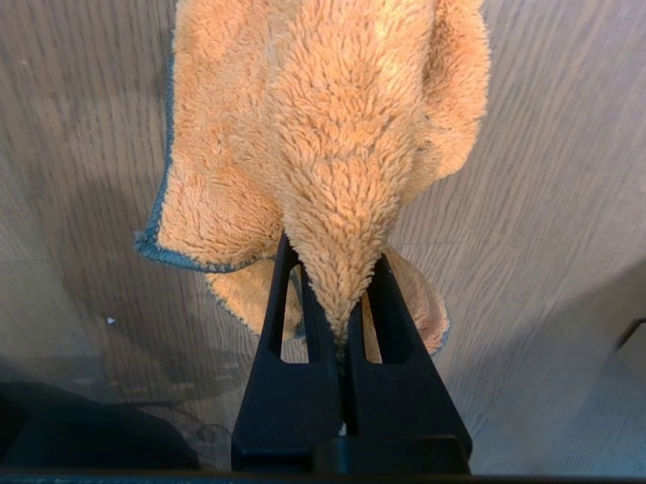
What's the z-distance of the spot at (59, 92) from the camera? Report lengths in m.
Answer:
Looks like 0.290 m.
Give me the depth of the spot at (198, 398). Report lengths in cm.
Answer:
Its depth is about 52.2 cm.
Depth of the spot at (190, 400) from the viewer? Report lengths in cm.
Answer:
52.4 cm.
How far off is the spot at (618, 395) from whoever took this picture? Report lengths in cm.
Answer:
The camera is 61.1 cm from the spot at (618, 395).
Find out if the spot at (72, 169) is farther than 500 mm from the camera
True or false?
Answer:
False.
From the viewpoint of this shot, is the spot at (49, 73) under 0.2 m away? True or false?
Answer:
False.
